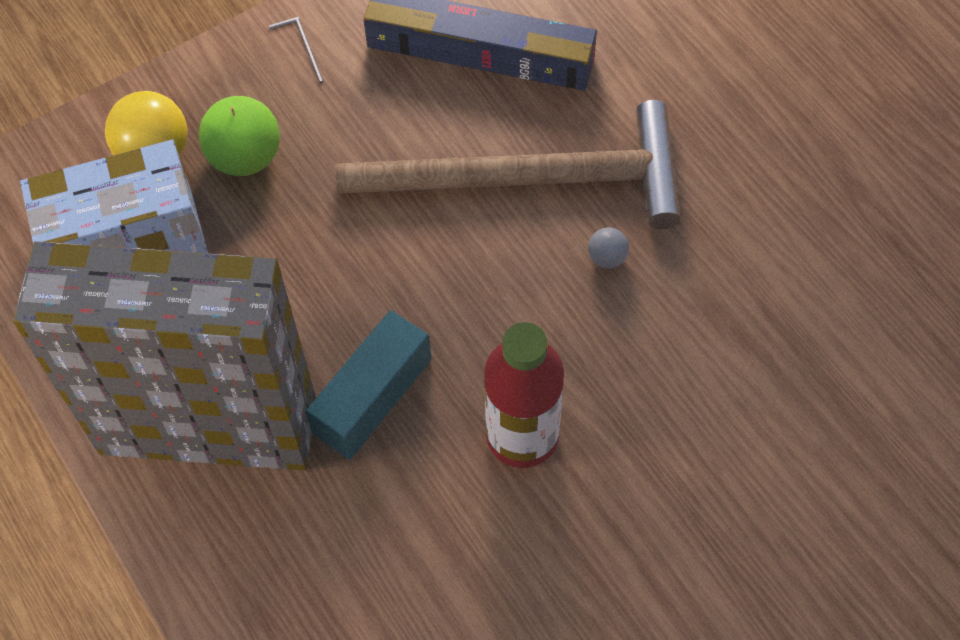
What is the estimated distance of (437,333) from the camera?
1.18 meters

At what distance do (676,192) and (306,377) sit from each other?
0.34 metres

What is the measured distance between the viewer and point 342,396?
1.11m

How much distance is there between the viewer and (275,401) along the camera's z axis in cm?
101.5

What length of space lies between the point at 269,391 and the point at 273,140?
11.61 inches

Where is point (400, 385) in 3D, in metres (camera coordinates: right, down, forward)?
(-0.061, 0.050, 1.137)

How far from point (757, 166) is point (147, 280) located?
545 mm

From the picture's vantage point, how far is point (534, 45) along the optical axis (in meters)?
1.26

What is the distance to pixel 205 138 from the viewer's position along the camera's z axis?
47.68 inches

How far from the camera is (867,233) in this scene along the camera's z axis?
1216 mm

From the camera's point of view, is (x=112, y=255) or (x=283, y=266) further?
(x=283, y=266)

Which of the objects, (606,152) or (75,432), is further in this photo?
(606,152)

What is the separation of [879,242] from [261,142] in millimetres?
509

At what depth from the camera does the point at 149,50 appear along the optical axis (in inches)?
96.02

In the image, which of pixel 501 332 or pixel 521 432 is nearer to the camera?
pixel 521 432

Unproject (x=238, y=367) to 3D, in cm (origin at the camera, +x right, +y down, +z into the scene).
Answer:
(-15.7, 3.1, 97.0)

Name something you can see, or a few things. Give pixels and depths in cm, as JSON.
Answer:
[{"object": "block", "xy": [369, 384], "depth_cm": 111.1}, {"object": "hex key", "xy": [305, 42], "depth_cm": 131.0}]

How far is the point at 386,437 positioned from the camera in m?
1.14
